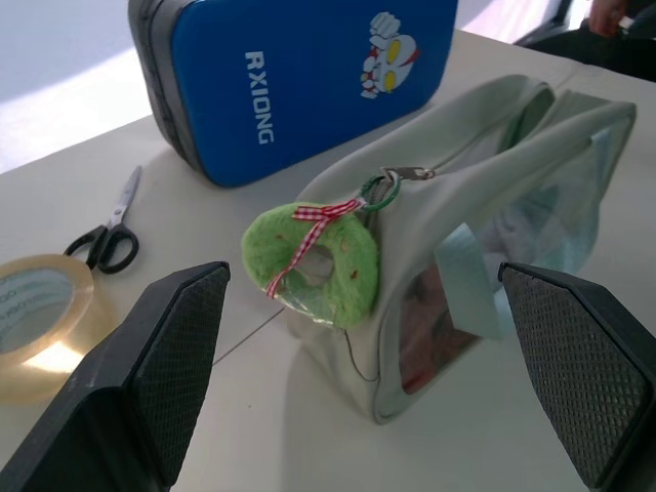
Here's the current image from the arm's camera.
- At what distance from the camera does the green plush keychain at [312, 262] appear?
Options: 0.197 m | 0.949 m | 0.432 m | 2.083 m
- 0.197 m
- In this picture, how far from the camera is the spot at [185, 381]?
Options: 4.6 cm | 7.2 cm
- 7.2 cm
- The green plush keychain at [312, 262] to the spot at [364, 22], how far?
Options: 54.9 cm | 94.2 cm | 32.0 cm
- 32.0 cm
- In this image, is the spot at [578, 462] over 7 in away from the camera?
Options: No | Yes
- No
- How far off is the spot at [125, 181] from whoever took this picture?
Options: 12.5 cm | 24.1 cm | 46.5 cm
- 46.5 cm
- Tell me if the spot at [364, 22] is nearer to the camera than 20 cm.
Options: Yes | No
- No
